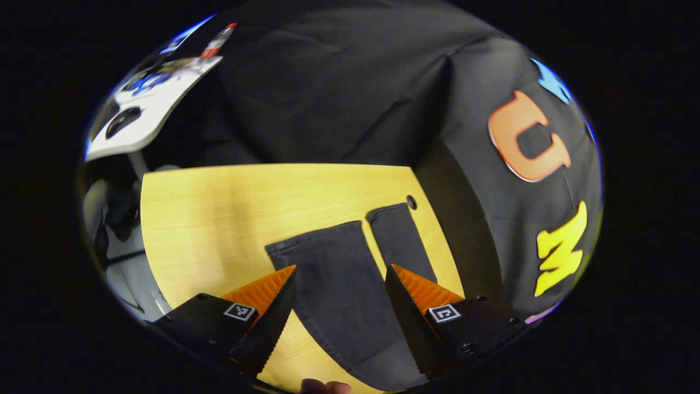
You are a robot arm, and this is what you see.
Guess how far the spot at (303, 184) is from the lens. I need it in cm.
about 29.7 cm
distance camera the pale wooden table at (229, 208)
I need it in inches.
about 7.9 in
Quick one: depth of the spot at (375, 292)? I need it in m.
about 0.278 m
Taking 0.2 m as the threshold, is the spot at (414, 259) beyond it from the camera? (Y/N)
Y
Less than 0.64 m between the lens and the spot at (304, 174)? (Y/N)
Y
